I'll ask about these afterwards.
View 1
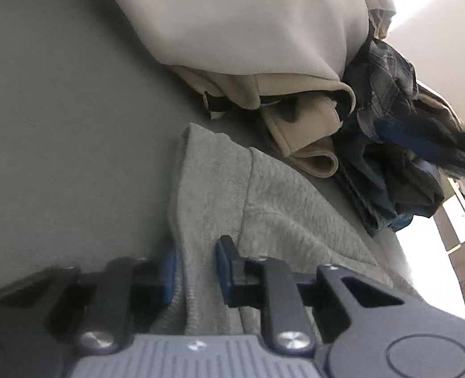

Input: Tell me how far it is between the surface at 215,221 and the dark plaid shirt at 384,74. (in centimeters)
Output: ~22.2cm
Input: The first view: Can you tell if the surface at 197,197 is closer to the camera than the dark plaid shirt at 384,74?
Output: Yes
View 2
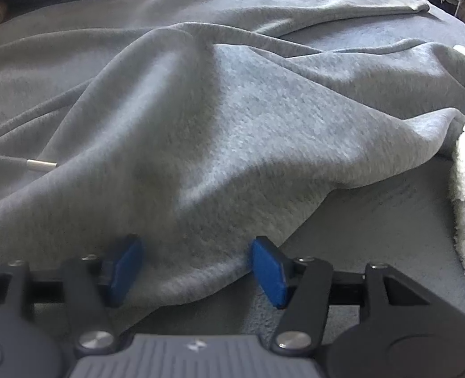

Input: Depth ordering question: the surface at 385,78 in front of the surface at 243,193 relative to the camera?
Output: No
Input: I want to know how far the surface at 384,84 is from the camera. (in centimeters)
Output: The camera is 22.7cm from the surface at 384,84.
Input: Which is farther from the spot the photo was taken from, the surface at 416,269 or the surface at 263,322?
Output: The surface at 416,269 is further away.
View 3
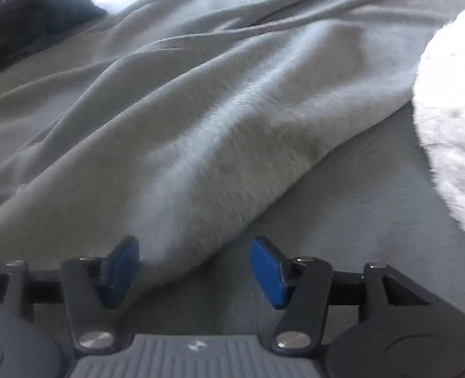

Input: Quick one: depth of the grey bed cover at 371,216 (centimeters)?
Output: Looks like 18.2cm.
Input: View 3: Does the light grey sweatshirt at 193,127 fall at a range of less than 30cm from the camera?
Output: Yes
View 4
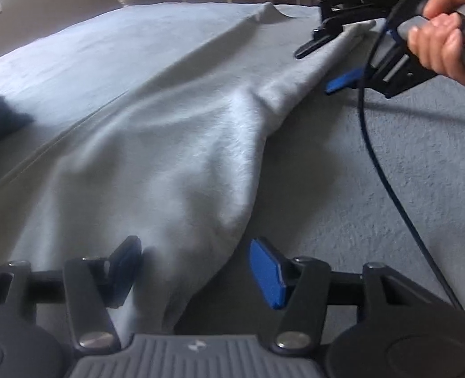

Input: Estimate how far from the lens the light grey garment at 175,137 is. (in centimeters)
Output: Approximately 27.7cm.
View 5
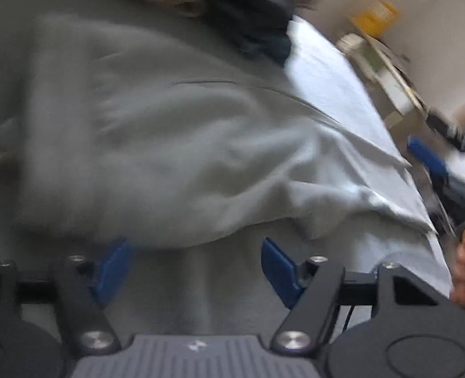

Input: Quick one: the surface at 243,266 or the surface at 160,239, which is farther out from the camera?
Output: The surface at 243,266 is the farther one.
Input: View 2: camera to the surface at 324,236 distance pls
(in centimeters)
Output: Maybe 17.7cm.
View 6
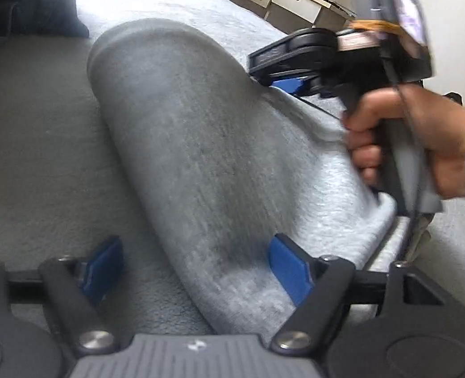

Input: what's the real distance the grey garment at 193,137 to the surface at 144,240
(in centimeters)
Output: The distance is about 5.7cm.
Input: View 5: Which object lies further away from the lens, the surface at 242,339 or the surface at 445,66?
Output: That would be the surface at 445,66.
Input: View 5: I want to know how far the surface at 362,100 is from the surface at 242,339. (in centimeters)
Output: Close to 120.9cm.
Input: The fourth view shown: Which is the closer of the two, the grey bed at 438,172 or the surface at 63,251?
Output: The closer one is the surface at 63,251.
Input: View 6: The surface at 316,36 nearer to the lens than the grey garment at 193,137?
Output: No
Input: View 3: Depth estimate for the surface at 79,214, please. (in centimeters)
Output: 16.6cm, roughly.
